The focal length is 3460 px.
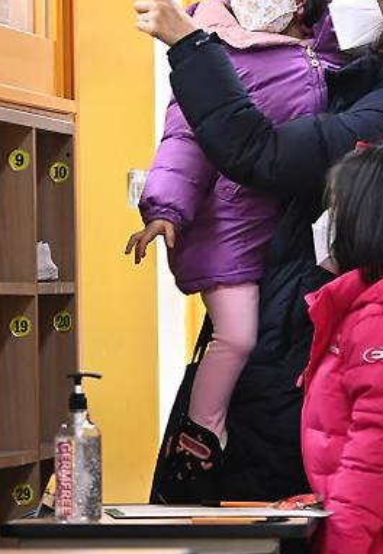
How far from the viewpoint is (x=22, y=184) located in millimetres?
5987

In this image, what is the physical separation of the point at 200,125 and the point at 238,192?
0.30 meters

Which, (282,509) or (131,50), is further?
(131,50)

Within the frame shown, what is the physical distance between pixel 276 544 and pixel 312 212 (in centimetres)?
119

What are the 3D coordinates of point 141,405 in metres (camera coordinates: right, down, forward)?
(-0.11, 0.29, 7.91)

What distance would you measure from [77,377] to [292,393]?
571 mm

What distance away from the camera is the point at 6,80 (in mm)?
6127

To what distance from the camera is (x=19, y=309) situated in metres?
6.01

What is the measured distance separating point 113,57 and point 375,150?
6.75ft

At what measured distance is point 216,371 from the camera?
6081 millimetres

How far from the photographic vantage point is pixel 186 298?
875 cm

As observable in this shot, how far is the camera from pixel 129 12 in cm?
794

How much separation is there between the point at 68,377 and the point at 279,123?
59 centimetres

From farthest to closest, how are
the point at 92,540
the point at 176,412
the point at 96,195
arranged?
the point at 96,195 > the point at 176,412 > the point at 92,540

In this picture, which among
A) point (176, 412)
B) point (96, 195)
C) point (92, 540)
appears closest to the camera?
point (92, 540)

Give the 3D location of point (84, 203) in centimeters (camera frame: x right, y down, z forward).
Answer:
(-23, -16, 736)

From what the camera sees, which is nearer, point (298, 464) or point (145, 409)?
point (298, 464)

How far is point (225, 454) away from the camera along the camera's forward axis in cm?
607

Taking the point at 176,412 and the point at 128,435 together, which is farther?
the point at 128,435

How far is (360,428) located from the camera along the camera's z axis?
5.53 m

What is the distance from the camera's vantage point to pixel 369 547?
5.52 metres

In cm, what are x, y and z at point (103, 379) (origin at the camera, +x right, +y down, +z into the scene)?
(-19, 22, 739)

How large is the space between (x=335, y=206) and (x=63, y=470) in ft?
2.30
